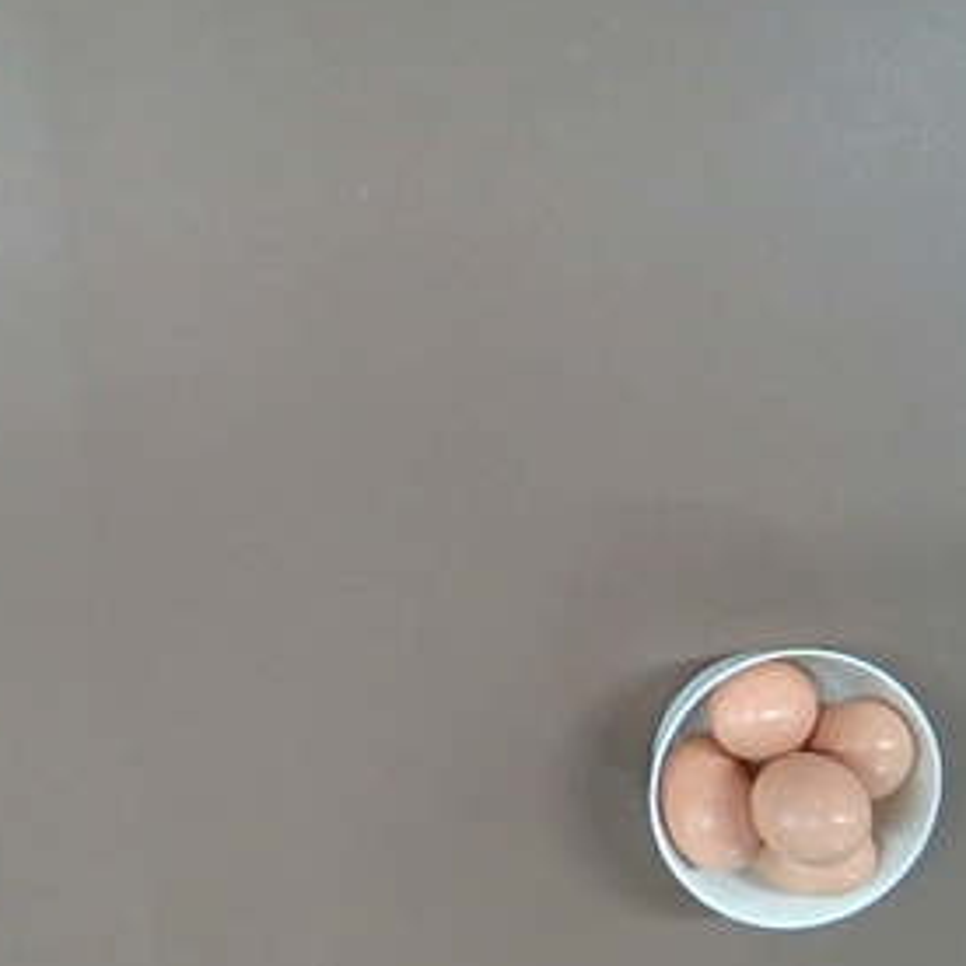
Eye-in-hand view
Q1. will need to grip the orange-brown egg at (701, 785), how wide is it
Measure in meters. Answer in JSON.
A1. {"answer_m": 0.035}

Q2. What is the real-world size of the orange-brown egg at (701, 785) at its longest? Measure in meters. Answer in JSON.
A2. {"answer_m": 0.053}

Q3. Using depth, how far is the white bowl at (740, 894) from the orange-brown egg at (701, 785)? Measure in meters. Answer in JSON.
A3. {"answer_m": 0.050}

